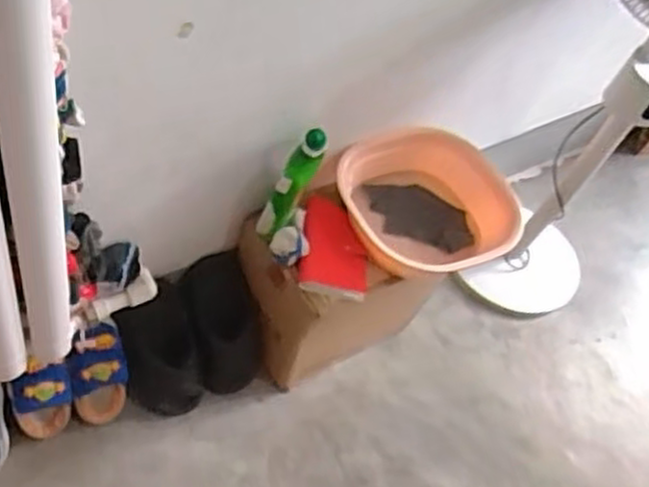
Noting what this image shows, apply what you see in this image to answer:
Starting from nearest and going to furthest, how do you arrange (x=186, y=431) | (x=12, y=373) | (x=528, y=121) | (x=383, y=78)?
(x=12, y=373)
(x=383, y=78)
(x=186, y=431)
(x=528, y=121)

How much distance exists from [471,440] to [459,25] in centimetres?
77.2

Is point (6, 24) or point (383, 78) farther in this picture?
point (383, 78)

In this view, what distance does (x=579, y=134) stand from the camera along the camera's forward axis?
1762 millimetres

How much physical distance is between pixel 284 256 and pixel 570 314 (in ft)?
2.64

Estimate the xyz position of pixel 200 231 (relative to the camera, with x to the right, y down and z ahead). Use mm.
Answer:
(-212, -21, 1261)

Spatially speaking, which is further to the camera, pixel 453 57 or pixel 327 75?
pixel 453 57

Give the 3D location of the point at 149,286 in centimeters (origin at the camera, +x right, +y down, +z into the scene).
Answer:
(-27.7, 6.8, 116.2)

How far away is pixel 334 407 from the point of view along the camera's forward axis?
148.4 centimetres

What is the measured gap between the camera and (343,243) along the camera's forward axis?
4.242 feet

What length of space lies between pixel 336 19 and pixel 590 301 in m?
1.09

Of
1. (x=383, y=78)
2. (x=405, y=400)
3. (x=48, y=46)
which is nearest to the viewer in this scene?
(x=48, y=46)

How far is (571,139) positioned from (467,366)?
0.55m

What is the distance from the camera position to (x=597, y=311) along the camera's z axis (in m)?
1.83

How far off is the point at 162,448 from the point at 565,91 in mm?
1064

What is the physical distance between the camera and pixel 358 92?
1.20 m

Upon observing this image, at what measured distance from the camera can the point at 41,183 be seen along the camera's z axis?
77.6 cm

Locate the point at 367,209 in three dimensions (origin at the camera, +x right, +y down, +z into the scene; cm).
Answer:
(6.9, -6.2, 139.1)

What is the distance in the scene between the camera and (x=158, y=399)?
1.32 m

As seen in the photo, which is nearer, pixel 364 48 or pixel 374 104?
pixel 364 48

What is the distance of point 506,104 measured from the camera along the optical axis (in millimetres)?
1580

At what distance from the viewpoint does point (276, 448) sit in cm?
140.2

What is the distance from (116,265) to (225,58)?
357mm
